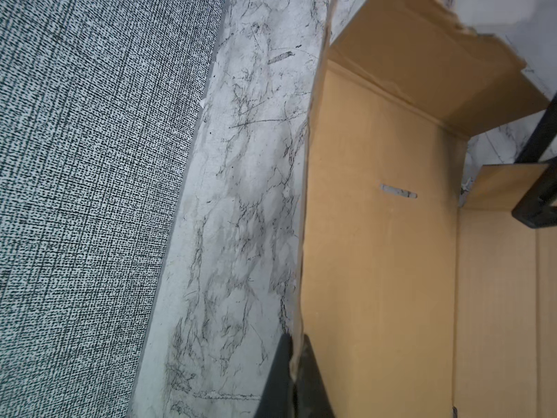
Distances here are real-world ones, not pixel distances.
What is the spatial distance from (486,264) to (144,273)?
1.500 ft

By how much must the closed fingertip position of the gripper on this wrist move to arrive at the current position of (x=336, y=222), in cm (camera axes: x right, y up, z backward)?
(3.0, 4.5, -4.6)

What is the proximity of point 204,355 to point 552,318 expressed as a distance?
34.8 centimetres

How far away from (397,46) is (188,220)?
0.344 metres

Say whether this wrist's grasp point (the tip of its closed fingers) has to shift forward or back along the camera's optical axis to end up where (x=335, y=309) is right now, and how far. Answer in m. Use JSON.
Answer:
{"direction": "forward", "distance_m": 0.037}

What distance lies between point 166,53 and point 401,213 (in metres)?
0.449

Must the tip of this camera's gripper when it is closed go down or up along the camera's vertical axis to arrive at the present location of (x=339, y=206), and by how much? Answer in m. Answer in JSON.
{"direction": "up", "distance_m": 0.054}

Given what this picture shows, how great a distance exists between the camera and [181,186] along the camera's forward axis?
421mm

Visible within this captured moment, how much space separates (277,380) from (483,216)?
0.668 feet

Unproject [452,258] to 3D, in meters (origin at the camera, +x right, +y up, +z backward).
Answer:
(0.142, -0.038, -0.182)

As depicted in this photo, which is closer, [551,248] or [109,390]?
[551,248]

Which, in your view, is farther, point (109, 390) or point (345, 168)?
point (109, 390)

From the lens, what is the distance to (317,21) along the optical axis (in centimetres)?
33.2

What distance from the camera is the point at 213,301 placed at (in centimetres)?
32.2

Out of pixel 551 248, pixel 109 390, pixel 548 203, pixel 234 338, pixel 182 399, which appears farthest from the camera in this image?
pixel 109 390

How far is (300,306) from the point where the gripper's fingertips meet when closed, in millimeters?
21

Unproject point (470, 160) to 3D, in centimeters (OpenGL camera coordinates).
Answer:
(17.5, 4.2, -20.4)

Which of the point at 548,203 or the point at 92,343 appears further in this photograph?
the point at 92,343

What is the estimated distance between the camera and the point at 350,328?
133 mm

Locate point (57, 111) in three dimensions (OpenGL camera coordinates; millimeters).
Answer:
(-277, 114, -316)

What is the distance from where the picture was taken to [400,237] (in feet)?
0.525

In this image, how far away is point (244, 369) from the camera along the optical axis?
0.276 meters

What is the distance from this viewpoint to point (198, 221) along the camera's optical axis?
370mm

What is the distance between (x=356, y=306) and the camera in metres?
0.138

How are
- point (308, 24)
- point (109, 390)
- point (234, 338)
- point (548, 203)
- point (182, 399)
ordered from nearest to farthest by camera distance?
point (548, 203)
point (234, 338)
point (182, 399)
point (308, 24)
point (109, 390)

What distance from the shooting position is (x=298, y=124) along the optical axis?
310 mm

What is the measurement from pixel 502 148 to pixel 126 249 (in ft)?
1.598
